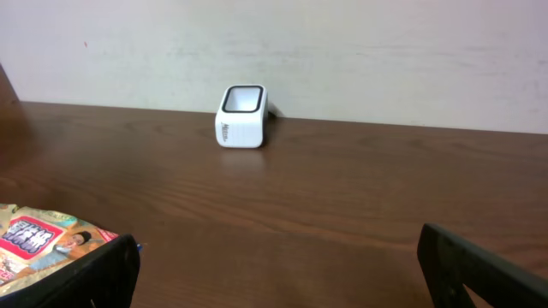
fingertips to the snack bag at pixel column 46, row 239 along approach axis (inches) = 6.1
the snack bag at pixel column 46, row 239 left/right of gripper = left
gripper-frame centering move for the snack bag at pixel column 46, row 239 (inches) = left 9.5, then down 5.3
